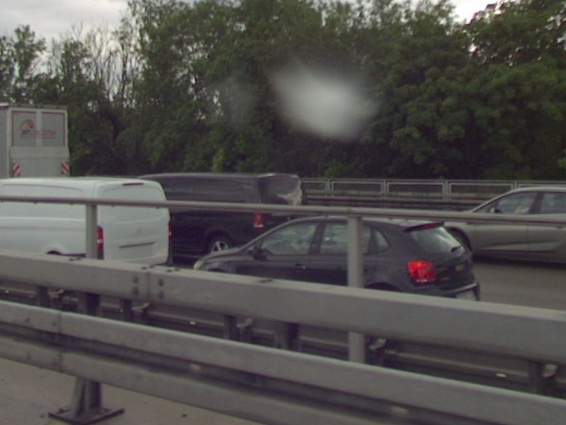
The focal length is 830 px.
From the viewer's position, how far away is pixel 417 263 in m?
9.50

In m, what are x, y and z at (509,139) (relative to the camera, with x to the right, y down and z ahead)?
(9.04, -2.94, 34.76)

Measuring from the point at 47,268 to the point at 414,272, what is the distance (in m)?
6.43

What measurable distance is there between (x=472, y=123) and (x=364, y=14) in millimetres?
8373

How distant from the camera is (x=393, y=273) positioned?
31.6 feet

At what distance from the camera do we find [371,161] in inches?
1653

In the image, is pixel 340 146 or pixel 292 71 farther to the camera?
pixel 292 71

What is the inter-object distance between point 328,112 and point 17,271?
2845 centimetres

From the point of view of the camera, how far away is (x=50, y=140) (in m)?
26.6

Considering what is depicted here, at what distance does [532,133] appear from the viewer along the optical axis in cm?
3667

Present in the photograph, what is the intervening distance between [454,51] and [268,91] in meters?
9.30

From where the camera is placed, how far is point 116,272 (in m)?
12.9

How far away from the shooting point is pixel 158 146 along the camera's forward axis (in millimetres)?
67590

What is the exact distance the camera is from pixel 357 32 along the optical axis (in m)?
39.5

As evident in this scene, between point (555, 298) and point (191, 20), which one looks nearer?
point (555, 298)

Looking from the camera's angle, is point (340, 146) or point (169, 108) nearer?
point (340, 146)

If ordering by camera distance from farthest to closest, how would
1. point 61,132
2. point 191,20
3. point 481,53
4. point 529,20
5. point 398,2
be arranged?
point 191,20 → point 398,2 → point 481,53 → point 529,20 → point 61,132

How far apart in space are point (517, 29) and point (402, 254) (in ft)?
93.3

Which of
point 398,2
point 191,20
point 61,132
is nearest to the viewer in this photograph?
point 61,132

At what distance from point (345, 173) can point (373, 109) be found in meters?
4.52

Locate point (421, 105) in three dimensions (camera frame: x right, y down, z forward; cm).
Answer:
(554, -424, 3425)

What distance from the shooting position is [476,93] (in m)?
33.8

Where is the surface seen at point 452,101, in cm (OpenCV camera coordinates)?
(647, -419, 3286)
